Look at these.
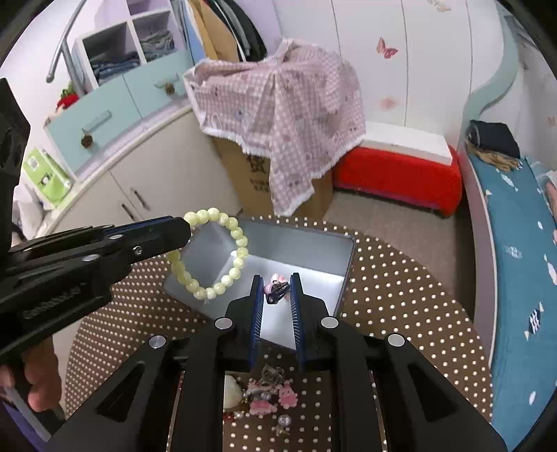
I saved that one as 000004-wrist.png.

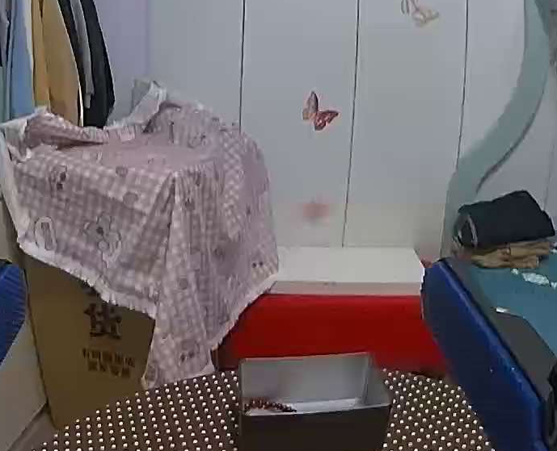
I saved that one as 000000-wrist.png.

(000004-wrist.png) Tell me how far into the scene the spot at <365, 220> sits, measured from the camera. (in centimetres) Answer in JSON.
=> {"value_cm": 115.1}
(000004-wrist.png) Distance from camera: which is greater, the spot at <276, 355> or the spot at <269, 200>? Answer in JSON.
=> {"value": "spot at <269, 200>"}
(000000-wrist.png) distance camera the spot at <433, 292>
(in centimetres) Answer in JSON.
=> {"value_cm": 11.6}
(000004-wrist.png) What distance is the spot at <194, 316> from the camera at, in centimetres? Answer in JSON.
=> {"value_cm": 21.7}
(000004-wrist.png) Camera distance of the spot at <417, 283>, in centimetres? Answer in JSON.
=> {"value_cm": 18.1}
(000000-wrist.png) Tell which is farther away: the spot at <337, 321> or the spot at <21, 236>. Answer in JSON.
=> {"value": "spot at <337, 321>"}
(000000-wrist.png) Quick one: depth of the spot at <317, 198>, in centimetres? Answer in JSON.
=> {"value_cm": 184.1}
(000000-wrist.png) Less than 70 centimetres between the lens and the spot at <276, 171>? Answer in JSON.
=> {"value": false}
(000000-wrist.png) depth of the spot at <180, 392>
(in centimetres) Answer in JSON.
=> {"value_cm": 56.8}
